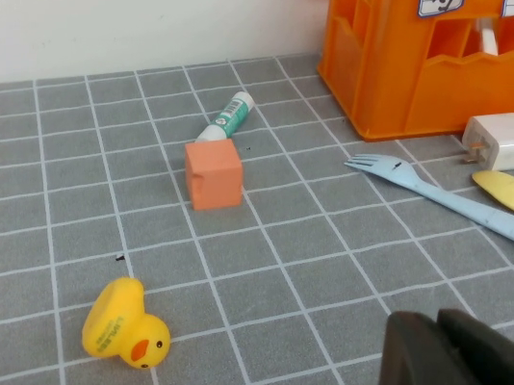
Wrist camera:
Which has less clearance from the photo's bottom edge, the yellow duck located at (119, 328) or the yellow knife located at (498, 184)? Answer: the yellow duck
Which thirds line could the blue fork located at (389, 167) reach without crossing the centre of the frame: right or left? Answer: right
In standard pixel coordinates, does the blue fork located at (389, 167) have a smaller x-coordinate than the yellow duck located at (119, 328)? Answer: no
Of the two ends of the x-interval covering the yellow knife located at (498, 184) and the yellow duck located at (119, 328), which, left or right, is set by the yellow duck located at (119, 328)? Answer: left
If only the left half of the picture were kept, would the yellow knife located at (498, 184) be cropped out? Answer: yes
If this scene were split into depth-ordered layers for compositing, would the layer for the blue fork located at (389, 167) sit below the layer for the yellow duck located at (119, 328)? Answer: yes
